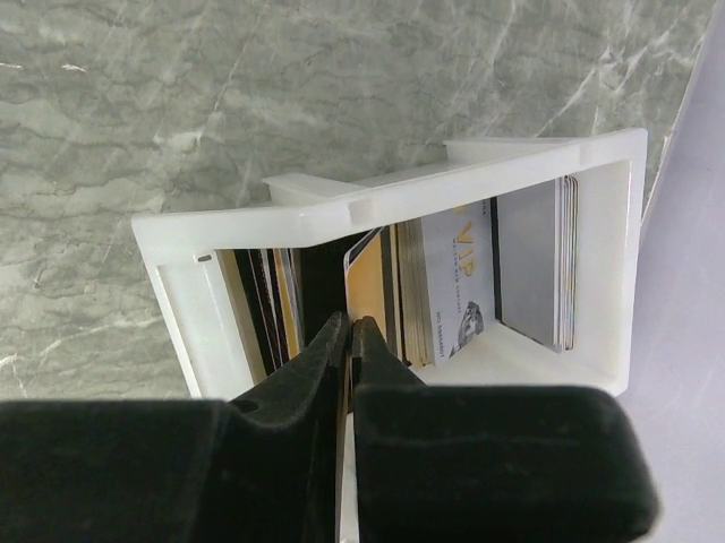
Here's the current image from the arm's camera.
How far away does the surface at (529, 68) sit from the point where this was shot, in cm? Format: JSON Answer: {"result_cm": 23.2}
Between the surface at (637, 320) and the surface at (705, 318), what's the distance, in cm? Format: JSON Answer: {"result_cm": 4.8}
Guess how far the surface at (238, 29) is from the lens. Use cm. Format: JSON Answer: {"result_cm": 16.5}
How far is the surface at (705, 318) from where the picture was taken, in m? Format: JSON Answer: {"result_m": 0.321}
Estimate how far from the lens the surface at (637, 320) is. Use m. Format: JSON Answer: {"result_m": 0.361}
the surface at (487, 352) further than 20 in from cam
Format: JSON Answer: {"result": false}
